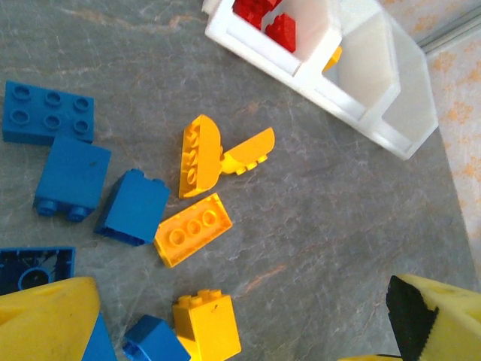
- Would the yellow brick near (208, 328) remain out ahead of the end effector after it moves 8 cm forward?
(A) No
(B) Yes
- (A)
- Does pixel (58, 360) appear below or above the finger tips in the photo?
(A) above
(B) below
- (B)
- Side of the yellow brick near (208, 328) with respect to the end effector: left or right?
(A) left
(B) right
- (A)
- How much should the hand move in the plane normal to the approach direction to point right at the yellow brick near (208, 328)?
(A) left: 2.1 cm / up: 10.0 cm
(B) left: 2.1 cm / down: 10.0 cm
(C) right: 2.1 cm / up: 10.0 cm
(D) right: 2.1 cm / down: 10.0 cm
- (B)
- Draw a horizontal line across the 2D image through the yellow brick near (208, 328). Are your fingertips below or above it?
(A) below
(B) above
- (B)
